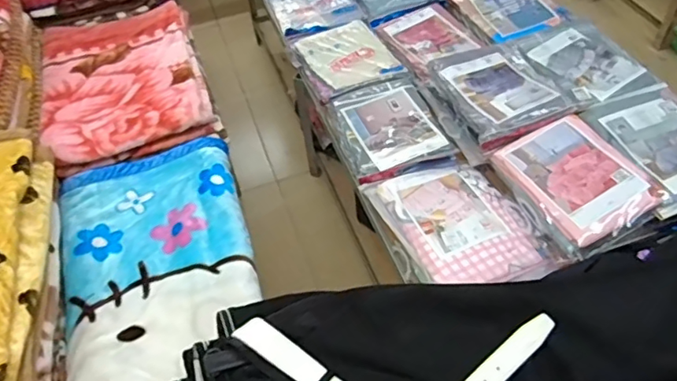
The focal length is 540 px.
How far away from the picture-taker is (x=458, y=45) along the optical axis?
1730mm

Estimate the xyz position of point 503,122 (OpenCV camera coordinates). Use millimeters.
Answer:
(418, -172, 1369)

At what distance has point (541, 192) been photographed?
1266mm

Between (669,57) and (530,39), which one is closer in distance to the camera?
(530,39)

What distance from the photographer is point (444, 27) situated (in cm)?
177.6

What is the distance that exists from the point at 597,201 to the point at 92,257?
1.169 m

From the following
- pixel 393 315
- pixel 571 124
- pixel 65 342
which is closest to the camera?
pixel 393 315

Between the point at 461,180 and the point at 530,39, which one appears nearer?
the point at 461,180

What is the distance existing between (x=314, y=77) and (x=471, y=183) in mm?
599

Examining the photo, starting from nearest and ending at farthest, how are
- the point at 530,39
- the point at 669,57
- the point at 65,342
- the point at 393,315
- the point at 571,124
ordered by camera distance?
the point at 393,315
the point at 65,342
the point at 571,124
the point at 530,39
the point at 669,57

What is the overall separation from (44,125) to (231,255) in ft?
2.294

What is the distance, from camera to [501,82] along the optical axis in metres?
1.495

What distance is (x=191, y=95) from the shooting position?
1490 mm

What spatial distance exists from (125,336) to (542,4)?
1.559 m

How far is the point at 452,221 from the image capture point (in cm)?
128.7

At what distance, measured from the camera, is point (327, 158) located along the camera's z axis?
1911 millimetres

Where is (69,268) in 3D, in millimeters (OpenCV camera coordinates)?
(-616, 178, 1253)

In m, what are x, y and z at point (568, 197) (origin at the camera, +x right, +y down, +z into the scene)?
(0.530, 0.015, 1.239)

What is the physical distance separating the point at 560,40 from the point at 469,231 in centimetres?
71.3

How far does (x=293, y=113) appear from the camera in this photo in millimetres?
2208

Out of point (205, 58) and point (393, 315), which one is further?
point (205, 58)

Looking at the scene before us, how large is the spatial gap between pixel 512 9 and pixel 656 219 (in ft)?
2.810

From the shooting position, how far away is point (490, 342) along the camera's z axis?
2.304 feet
